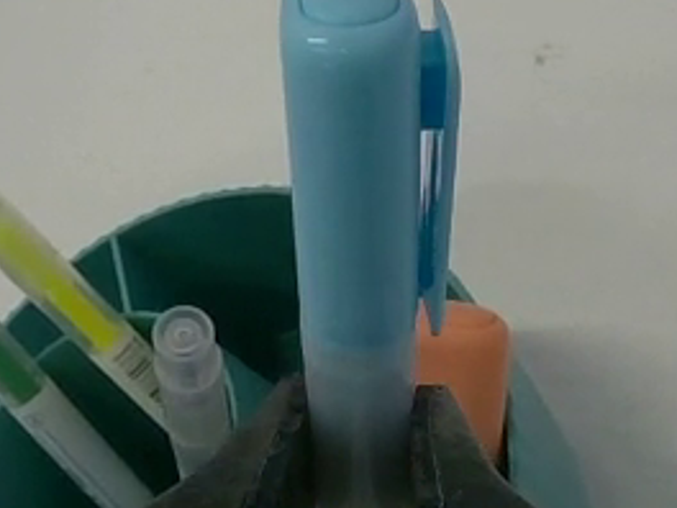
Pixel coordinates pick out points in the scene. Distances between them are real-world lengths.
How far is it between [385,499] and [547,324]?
16.4 cm

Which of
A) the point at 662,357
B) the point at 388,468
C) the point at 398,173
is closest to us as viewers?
the point at 398,173

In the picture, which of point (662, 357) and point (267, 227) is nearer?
point (267, 227)

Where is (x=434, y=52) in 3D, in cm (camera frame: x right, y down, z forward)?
(1.0, -2.1, 10.5)

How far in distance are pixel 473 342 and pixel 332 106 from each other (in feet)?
0.269

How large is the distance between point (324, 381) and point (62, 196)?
31.2 cm

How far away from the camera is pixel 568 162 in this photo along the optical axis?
316 millimetres

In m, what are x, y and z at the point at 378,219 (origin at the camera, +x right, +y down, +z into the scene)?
(0.004, -0.004, 0.107)

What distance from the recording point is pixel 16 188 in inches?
16.89

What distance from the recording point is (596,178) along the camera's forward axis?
1.014 ft

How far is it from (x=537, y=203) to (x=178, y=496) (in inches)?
9.09

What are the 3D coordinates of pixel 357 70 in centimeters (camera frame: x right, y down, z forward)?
(0.2, -1.7, 9.7)

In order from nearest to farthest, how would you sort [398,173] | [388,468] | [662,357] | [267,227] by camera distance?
[398,173], [388,468], [267,227], [662,357]

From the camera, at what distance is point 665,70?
31.7 centimetres

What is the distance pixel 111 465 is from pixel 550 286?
0.146 metres

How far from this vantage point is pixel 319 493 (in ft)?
0.454

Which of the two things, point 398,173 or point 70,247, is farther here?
point 70,247

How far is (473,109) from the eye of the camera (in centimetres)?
34.3

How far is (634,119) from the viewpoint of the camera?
31.3 cm

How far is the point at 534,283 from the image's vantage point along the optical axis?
0.301m

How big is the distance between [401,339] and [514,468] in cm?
6.8

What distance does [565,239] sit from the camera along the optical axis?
0.994 feet

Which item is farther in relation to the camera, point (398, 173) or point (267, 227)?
point (267, 227)
